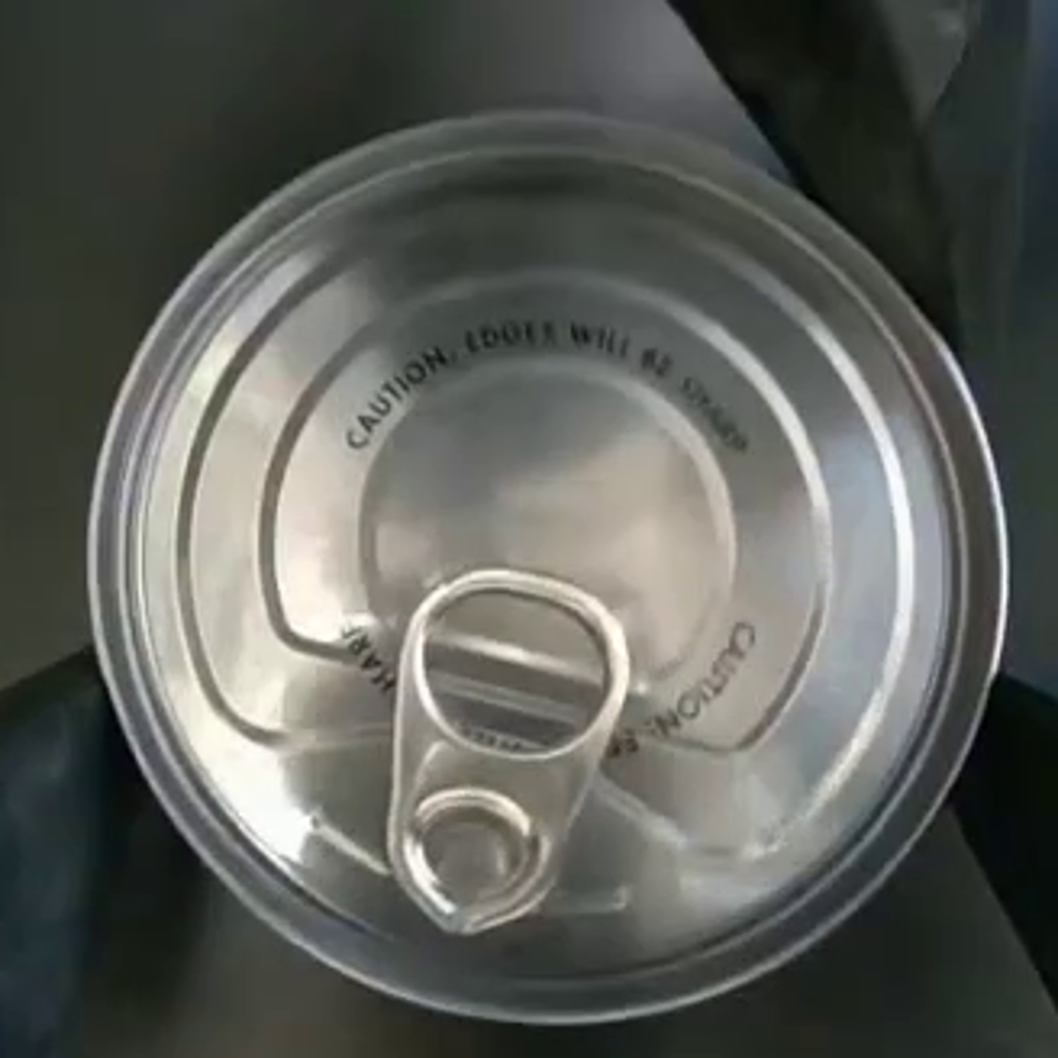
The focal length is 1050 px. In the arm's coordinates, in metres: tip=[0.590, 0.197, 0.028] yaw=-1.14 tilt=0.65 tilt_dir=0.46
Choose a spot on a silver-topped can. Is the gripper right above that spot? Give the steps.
Silver-topped can: at (549, 553)
Where the gripper would land: (567, 698)
Offset right in the picture ≈ -0.003 m
Offset up in the picture ≈ 0.011 m
Picture right, in the arm's axes = (cos(yaw), sin(yaw)) = (cos(-1.14), sin(-1.14)) = (0.418, -0.909)
Picture up, in the arm's axes = (-sin(yaw), cos(yaw)) = (0.909, 0.418)
Move = offset right · picture right + offset up · picture up = -0.003 · (0.418, -0.909) + 0.011 · (0.909, 0.418) = (0.009, 0.007) m
Goal = tip + move = (0.590, 0.197) + (0.009, 0.007) = (0.599, 0.204) m
Distance to move = √(0.009² + 0.007²) = 0.011 m
Lined up (within 0.02 m)? 0.011 < 0.02, so yes
